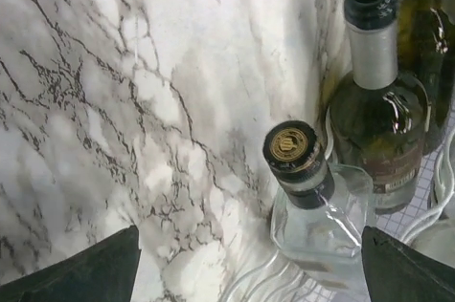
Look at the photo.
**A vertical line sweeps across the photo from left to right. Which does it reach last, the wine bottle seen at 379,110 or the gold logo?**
the wine bottle

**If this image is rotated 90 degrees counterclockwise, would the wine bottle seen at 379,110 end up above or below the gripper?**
above

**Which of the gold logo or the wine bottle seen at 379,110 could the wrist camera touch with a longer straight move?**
the wine bottle

